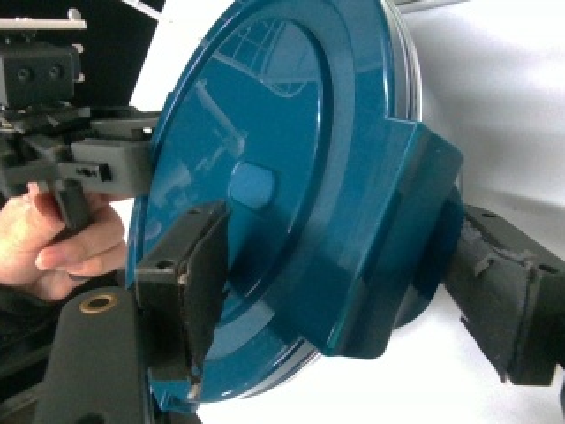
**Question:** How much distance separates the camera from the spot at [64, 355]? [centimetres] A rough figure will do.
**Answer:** around 5 cm

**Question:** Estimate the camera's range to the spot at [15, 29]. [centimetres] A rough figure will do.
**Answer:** around 23 cm

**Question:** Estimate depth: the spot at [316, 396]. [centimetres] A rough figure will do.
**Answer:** around 16 cm

